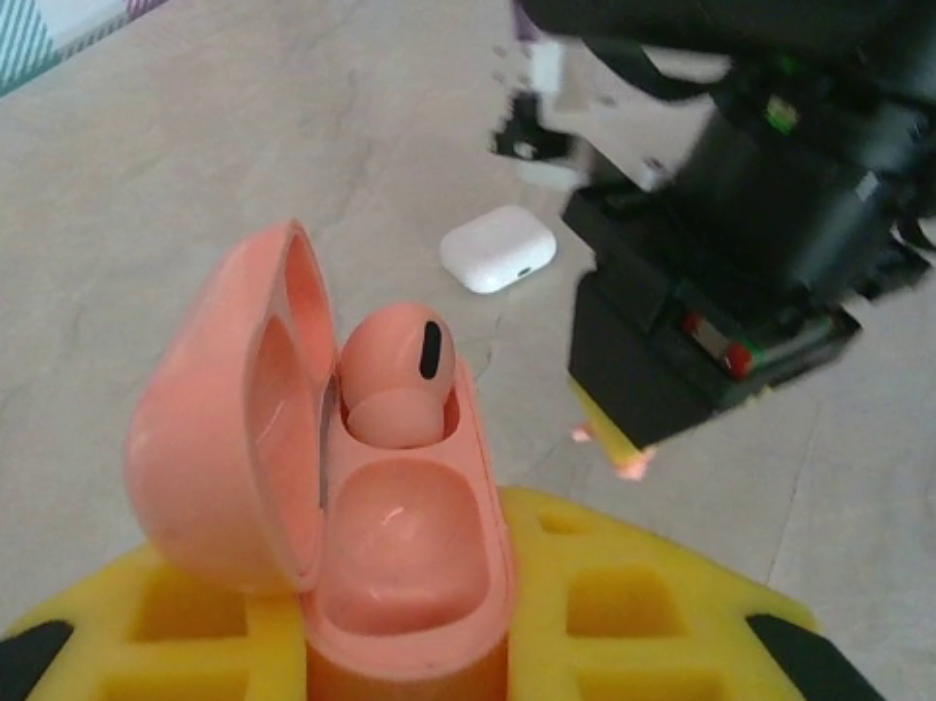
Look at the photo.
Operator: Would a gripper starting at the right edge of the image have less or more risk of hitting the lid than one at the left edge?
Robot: less
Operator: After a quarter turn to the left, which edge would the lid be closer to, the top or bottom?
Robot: bottom
